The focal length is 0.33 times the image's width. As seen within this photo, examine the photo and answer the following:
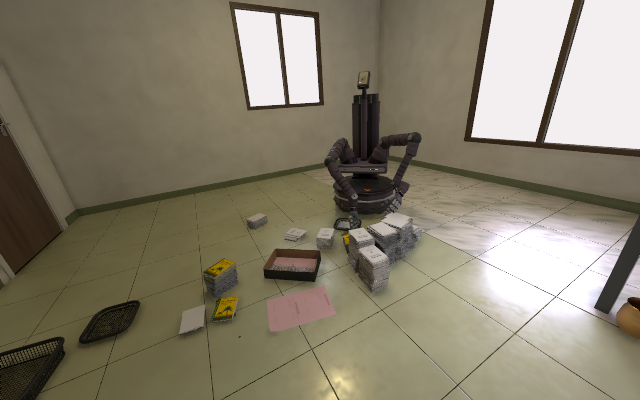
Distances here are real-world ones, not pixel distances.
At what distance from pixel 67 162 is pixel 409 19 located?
4555 mm

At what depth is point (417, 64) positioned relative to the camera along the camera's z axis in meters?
3.296

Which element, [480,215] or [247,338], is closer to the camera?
[247,338]

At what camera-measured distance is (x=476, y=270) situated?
140.3cm

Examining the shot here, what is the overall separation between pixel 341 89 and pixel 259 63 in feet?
4.317

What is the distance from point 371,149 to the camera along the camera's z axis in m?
2.277

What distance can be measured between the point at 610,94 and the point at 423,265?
2.196m

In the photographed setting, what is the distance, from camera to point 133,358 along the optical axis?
103.0cm

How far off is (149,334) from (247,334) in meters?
0.494

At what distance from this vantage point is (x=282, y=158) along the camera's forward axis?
3614 mm

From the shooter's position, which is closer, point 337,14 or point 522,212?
point 522,212

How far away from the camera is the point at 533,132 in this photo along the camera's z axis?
2392 mm

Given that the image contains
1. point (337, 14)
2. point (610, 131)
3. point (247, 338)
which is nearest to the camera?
point (247, 338)

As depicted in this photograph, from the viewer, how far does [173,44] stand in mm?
2610

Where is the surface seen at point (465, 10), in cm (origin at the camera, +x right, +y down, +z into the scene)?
(164.7, -214.5, 262.6)

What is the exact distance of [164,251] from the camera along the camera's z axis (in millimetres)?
1840

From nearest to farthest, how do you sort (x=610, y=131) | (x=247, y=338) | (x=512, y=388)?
(x=512, y=388)
(x=247, y=338)
(x=610, y=131)

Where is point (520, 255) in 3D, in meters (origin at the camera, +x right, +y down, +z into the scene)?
(1.301, 0.360, 1.505)

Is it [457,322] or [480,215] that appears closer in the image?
[457,322]

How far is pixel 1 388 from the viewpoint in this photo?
3.111 feet

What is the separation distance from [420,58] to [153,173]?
3855mm

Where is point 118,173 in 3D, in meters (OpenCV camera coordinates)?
(-2.361, -0.310, 2.718)

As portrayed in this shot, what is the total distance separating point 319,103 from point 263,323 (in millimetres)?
3264
